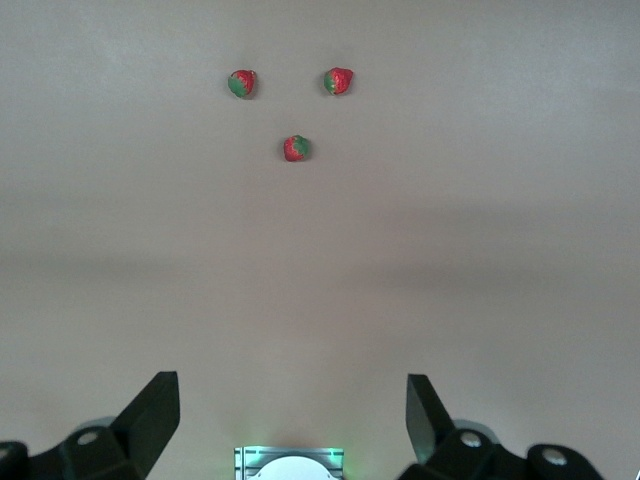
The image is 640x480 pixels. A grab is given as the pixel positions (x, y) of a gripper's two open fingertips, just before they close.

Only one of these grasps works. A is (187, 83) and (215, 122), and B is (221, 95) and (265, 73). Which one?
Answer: B

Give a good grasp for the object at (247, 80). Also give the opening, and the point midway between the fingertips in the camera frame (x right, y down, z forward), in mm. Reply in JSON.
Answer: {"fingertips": [[235, 104], [252, 61]], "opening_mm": 57, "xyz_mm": [-101, -203, 494]}

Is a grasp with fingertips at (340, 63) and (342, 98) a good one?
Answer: Yes

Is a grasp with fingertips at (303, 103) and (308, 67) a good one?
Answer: No

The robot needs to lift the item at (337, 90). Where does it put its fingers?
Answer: [[320, 67], [352, 94]]

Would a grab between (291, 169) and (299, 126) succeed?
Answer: Yes

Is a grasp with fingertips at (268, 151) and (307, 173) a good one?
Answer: No

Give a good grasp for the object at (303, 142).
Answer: [[278, 138], [313, 157]]

